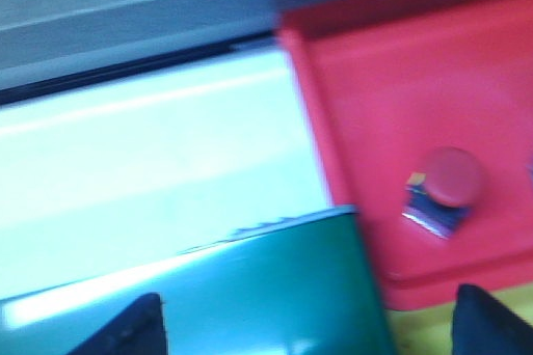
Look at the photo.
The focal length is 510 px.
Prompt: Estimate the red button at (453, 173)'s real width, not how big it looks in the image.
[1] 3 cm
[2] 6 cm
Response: [1] 3 cm

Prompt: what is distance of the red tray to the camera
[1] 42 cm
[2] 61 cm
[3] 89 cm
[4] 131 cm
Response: [1] 42 cm

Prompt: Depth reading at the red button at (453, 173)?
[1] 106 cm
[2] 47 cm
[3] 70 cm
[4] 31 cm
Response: [4] 31 cm

